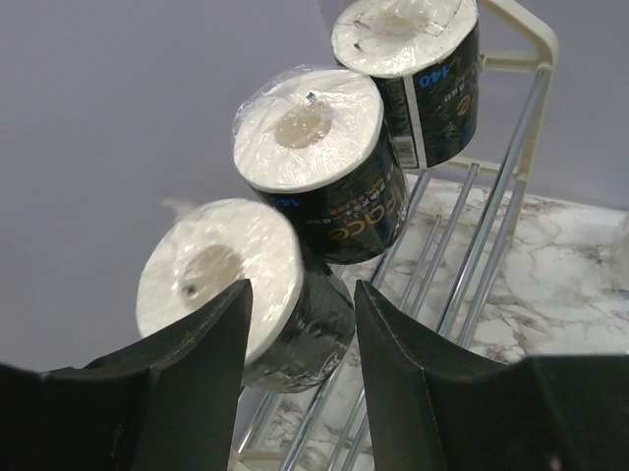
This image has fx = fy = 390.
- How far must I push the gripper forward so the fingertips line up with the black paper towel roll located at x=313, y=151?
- 10.1 centimeters
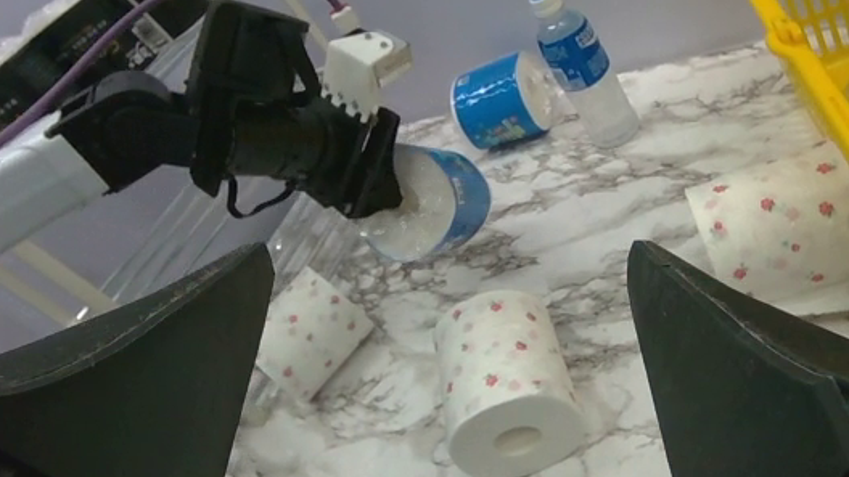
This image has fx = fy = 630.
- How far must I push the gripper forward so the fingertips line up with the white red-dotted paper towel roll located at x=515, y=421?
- 8.4 centimeters
